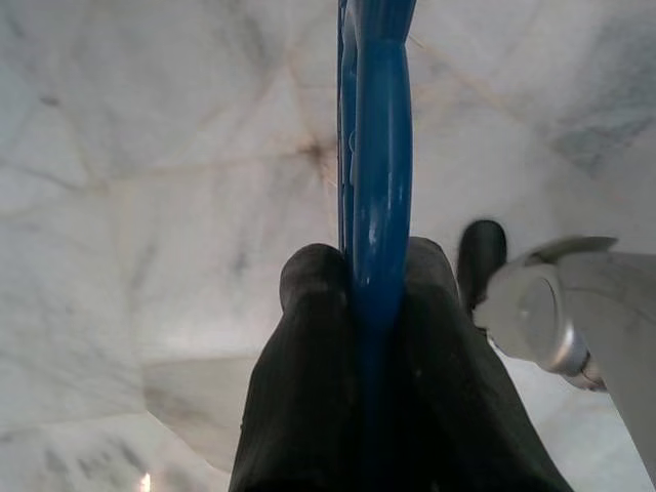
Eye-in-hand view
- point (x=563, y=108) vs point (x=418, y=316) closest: Point (x=418, y=316).
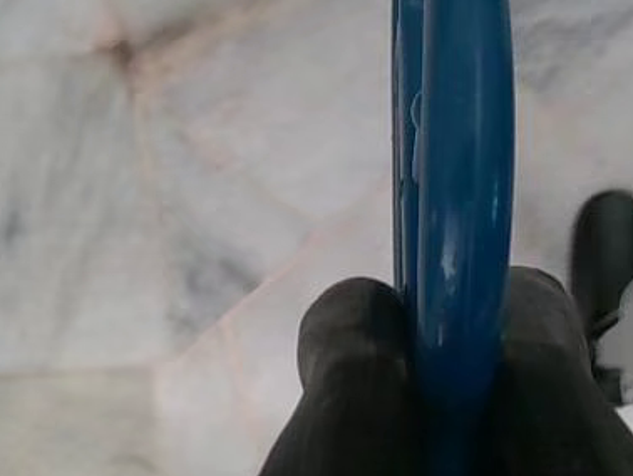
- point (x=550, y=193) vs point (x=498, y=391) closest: Point (x=498, y=391).
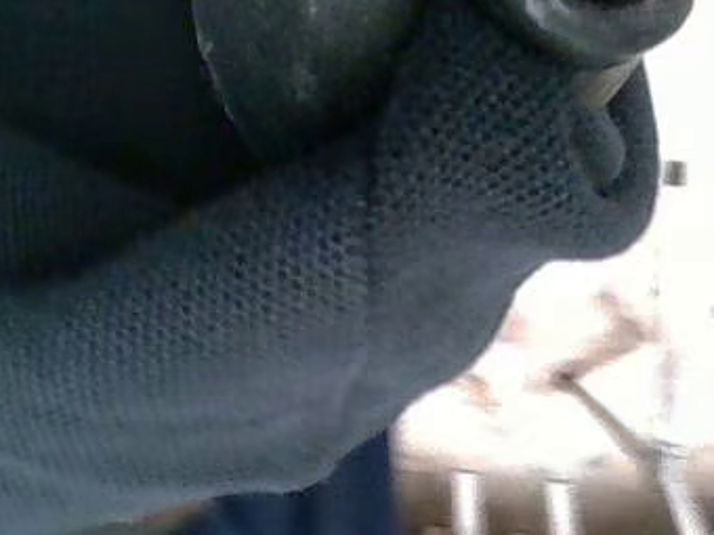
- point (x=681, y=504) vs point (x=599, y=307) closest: Point (x=681, y=504).
